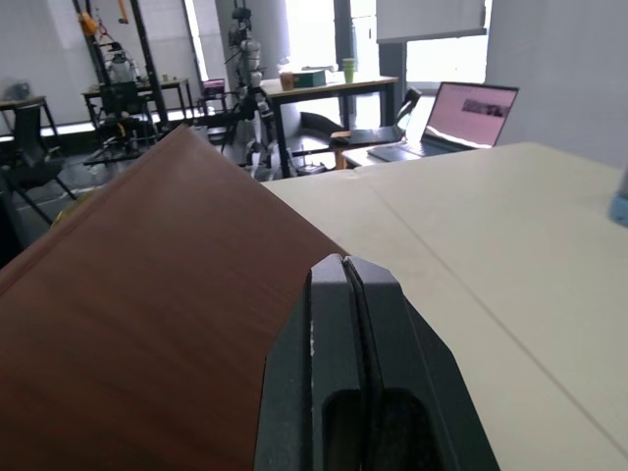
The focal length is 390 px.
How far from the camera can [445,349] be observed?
0.069m

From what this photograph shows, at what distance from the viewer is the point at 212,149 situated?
0.220m

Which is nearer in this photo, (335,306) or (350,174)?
(335,306)

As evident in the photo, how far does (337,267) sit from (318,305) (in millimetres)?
17

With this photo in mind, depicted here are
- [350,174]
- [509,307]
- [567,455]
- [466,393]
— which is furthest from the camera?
[350,174]

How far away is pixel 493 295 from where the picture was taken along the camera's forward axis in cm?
36.3

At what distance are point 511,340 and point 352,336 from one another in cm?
29.3

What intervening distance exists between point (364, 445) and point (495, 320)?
0.310m

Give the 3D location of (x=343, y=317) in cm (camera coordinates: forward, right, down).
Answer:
(6.9, 0.6, 1.5)

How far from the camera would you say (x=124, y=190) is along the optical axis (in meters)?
0.144

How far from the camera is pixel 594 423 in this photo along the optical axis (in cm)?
23.5

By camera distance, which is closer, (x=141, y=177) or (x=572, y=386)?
(x=141, y=177)

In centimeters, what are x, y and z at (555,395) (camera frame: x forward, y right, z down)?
(25.6, 16.6, 10.9)

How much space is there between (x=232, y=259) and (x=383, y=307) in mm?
99

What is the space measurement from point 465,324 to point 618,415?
115 mm

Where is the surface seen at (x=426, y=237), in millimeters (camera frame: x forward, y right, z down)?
(480, 143, 3)

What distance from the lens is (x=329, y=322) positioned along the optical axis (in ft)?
0.223

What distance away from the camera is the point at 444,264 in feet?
1.385

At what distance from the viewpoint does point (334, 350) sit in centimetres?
6.3

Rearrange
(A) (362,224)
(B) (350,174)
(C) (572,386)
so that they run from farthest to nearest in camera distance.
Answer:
1. (B) (350,174)
2. (A) (362,224)
3. (C) (572,386)

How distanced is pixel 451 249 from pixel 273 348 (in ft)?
1.367

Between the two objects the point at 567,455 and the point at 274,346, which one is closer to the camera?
the point at 274,346

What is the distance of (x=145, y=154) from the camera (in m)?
0.172
